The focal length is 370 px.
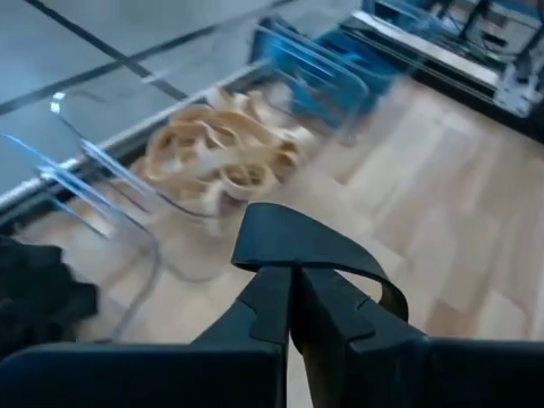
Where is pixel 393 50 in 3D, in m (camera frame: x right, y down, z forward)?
(0.215, -0.272, 0.657)

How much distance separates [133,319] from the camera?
27.4 centimetres

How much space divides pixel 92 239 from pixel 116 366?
309mm

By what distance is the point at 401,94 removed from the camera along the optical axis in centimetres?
59.4

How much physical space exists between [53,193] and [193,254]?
135 millimetres

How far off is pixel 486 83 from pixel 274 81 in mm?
391

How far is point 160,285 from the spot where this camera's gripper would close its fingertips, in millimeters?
216

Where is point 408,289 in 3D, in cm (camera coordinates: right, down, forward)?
(12.8, 8.1, 34.8)

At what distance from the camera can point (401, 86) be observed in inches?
24.05

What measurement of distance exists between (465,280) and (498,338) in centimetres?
5.9

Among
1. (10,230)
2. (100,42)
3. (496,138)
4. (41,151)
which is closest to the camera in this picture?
(10,230)

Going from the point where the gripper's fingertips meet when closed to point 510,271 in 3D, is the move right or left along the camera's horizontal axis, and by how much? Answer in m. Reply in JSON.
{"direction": "right", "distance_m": 0.244}

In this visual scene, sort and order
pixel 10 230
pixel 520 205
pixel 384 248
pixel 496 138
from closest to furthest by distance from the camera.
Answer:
1. pixel 10 230
2. pixel 384 248
3. pixel 520 205
4. pixel 496 138

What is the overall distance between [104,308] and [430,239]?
1.062ft

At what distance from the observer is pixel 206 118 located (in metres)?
0.373

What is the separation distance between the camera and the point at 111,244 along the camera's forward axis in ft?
1.017

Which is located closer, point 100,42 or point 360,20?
point 360,20

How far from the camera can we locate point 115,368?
0.113ft

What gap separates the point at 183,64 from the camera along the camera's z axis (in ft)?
7.134

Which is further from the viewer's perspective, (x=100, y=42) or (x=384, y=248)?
(x=100, y=42)

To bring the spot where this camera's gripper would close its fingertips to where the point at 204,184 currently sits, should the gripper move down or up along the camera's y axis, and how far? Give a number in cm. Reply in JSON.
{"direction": "up", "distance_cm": 3.7}

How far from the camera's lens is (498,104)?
596mm

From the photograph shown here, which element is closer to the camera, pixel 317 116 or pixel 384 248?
pixel 384 248

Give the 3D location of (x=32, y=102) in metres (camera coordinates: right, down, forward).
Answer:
(-1.134, -0.480, 1.688)

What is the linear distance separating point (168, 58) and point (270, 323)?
7.853 feet

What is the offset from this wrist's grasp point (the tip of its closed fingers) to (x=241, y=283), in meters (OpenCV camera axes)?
(-0.032, 0.049, 0.204)

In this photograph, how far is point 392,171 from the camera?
0.459m
